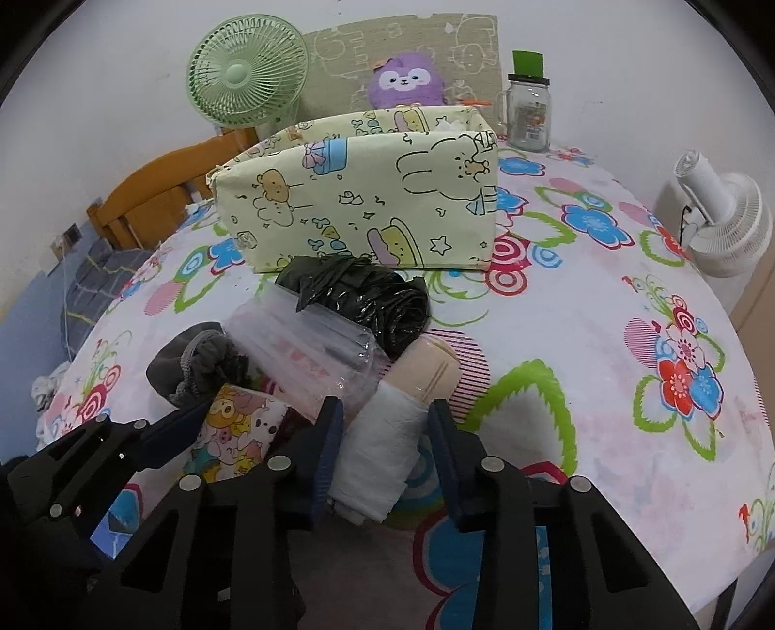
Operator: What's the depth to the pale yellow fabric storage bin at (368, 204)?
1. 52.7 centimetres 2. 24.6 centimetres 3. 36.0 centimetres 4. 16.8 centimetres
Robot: 4
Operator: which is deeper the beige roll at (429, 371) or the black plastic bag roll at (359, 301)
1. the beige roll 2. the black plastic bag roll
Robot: 2
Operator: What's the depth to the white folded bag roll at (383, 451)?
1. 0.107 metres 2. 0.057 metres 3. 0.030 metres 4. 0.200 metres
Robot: 1
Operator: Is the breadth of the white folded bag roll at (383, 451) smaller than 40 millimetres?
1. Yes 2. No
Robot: 1
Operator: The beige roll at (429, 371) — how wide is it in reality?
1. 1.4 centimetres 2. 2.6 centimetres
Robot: 2
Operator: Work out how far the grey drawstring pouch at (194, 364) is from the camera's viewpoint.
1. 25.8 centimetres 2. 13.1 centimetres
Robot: 2
